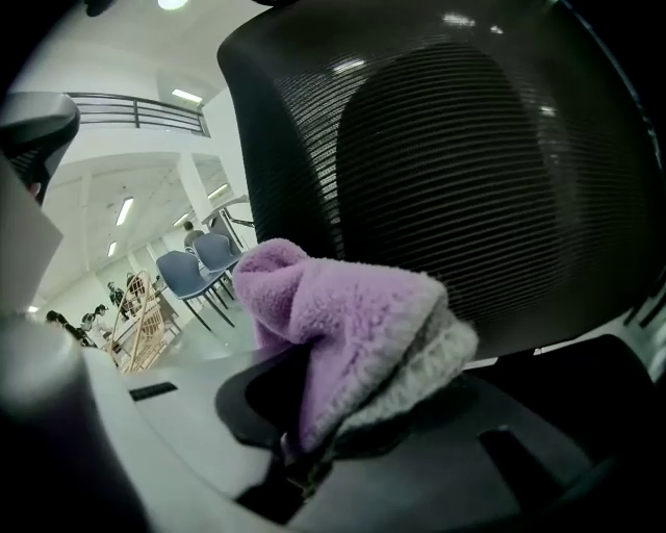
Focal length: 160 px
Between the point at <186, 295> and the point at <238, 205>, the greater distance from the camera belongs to the point at <238, 205>.
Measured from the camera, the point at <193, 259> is 1.3 m away.
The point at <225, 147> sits 2.3 m from the camera.
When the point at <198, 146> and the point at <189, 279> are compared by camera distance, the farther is the point at <198, 146>.
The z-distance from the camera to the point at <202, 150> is 2.0 m.
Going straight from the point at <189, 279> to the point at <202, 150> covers 2.6 m.
